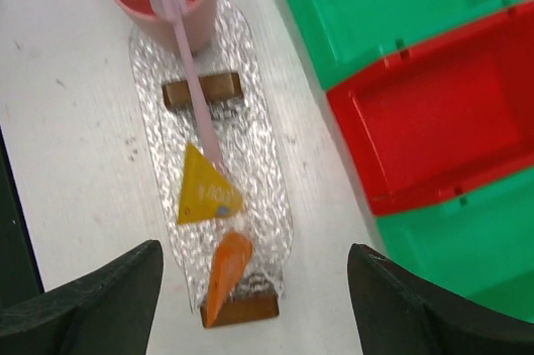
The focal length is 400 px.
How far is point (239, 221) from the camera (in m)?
0.379
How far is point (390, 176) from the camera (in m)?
0.379
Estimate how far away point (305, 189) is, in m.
0.382
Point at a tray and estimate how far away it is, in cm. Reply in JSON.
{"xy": [466, 108], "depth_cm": 38.0}
